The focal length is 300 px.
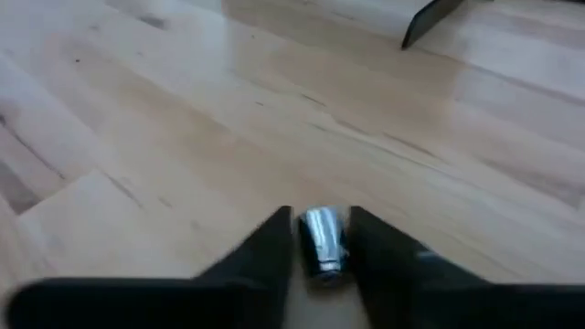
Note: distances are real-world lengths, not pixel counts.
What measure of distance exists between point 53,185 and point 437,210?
12.6 centimetres

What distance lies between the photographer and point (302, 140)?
11.3 cm

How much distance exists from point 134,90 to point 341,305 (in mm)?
120

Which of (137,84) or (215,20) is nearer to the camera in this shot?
(137,84)

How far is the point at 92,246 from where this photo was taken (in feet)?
0.275

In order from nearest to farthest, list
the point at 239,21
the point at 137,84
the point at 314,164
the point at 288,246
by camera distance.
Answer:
the point at 288,246 → the point at 314,164 → the point at 137,84 → the point at 239,21

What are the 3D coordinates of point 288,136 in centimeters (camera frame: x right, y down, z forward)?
(-0.2, -1.1, 11.4)

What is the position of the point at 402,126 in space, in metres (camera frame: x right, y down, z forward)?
(0.043, -0.016, 0.118)

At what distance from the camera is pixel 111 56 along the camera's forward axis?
142 mm

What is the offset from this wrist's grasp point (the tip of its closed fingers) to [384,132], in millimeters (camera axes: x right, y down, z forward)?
(25, -32, 6)

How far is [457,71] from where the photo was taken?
0.140 m

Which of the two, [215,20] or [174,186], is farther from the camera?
[215,20]

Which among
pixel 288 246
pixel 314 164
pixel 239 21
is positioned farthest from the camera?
pixel 239 21

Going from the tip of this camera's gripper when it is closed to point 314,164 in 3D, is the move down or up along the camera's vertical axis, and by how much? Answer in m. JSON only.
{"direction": "up", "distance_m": 0.019}

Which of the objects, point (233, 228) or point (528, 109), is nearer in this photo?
point (233, 228)

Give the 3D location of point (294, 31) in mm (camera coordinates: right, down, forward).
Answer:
(0, -72, 157)

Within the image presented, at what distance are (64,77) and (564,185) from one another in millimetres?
205

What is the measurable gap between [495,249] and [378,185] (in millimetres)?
39

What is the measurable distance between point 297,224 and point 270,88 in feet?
0.217

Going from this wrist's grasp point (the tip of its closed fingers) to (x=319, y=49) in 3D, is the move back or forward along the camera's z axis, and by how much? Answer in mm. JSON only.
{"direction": "forward", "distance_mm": 39}

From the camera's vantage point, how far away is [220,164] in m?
0.102

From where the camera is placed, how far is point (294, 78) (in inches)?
5.34

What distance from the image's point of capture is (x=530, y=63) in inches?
5.71

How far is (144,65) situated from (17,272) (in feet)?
0.312

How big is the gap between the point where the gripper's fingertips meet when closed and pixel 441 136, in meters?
0.056

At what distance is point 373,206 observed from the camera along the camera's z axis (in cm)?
9.7

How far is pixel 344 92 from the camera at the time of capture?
0.130 m
